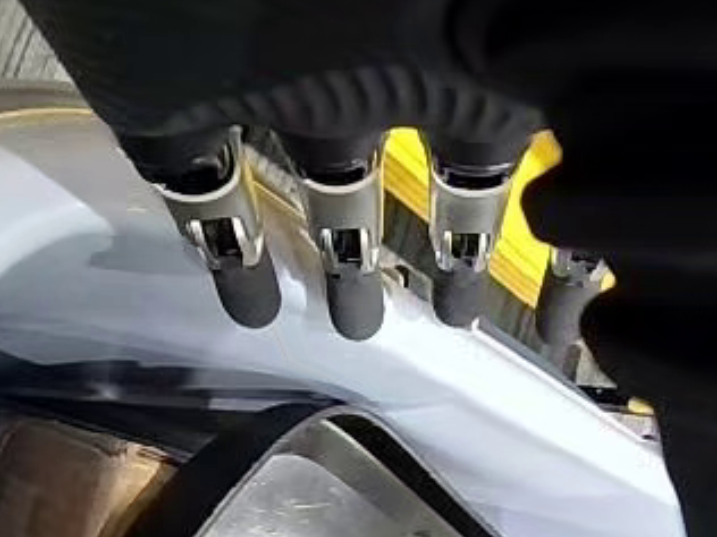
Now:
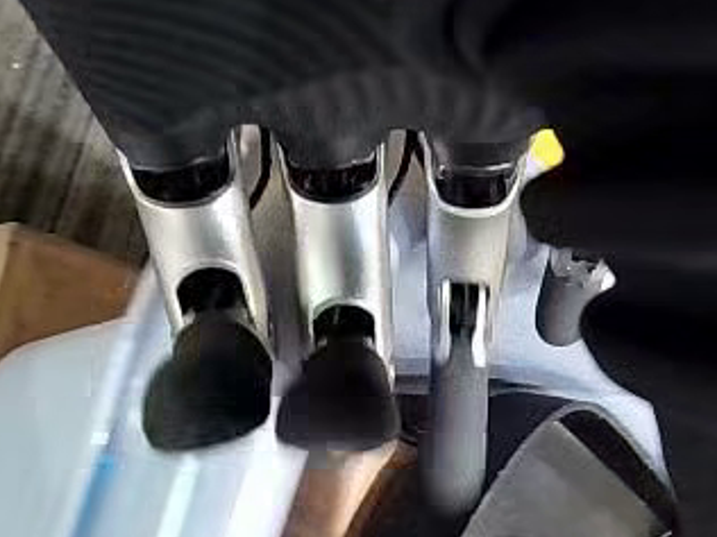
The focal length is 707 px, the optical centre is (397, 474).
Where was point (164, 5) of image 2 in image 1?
on the gripper
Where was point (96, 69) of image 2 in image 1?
on the gripper
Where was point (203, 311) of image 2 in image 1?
on the gripper
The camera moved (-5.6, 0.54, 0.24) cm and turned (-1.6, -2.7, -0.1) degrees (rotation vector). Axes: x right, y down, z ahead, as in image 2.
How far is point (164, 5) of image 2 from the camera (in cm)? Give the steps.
Same point in image 1: it moves with the camera, so can't triangulate
Estimated depth ≈ 6.5 cm
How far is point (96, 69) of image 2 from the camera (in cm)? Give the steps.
Same point in image 1: it moves with the camera, so can't triangulate
Estimated depth ≈ 7.6 cm
